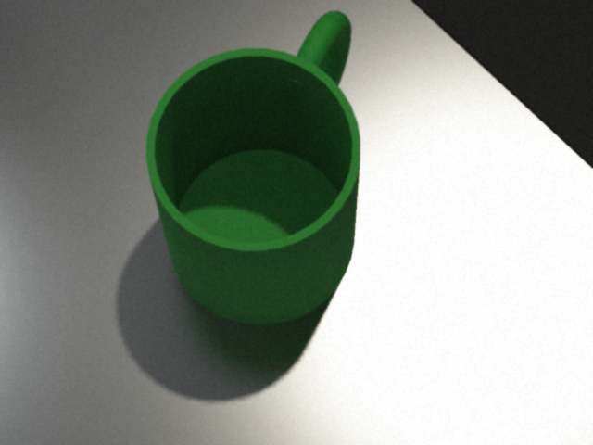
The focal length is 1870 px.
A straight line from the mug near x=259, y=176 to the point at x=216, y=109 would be 0.056 m long.
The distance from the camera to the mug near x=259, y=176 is 0.737 m.
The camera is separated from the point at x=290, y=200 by 0.734 m.
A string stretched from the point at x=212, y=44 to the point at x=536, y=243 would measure 0.154 m.
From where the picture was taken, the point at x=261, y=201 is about 0.734 m away.
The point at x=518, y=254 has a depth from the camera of 0.730 m.
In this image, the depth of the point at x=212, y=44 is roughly 0.758 m.
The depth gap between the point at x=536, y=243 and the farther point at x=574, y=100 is 0.684 m.
